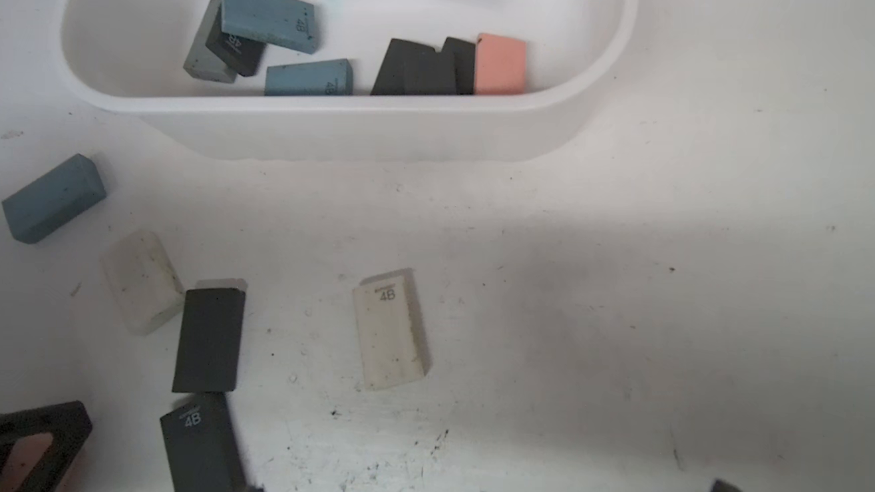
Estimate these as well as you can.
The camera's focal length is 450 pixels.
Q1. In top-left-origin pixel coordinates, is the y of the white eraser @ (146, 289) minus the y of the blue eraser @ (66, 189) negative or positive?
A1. Positive

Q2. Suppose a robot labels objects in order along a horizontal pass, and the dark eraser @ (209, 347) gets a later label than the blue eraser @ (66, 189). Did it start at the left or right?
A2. Left

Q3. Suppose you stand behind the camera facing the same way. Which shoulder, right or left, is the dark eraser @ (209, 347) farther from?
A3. Right

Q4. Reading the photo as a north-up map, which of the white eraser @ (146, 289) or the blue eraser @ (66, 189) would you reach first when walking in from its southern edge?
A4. The white eraser

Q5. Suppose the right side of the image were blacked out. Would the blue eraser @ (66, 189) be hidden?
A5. No

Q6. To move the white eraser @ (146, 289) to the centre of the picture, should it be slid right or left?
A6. Right

